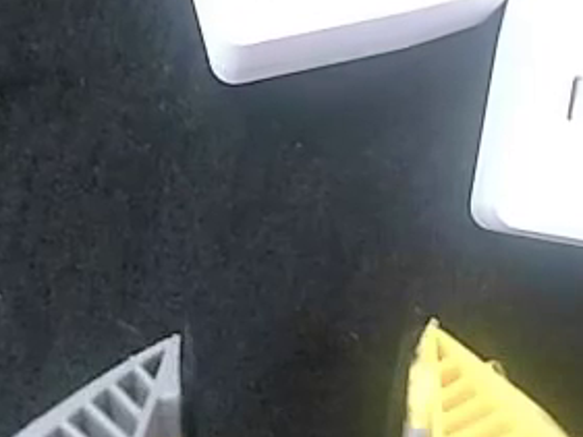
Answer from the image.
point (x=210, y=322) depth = 0.148 meters.
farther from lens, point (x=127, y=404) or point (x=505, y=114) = Point (x=505, y=114).
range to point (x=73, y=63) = 0.155 meters.
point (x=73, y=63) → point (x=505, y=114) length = 0.070 meters.
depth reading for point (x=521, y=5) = 0.137 meters.
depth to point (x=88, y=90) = 0.154 meters.
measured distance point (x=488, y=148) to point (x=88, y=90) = 0.065 meters.
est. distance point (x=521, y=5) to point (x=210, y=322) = 0.067 meters.
